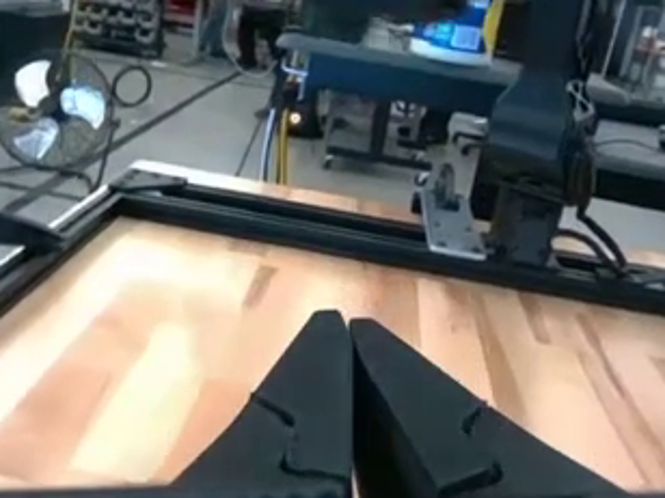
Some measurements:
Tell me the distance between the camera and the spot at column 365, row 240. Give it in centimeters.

I'd estimate 62.3 cm.

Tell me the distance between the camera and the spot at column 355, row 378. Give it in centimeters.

I'd estimate 8.6 cm.

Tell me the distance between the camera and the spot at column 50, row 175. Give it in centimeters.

I'd estimate 300.9 cm.

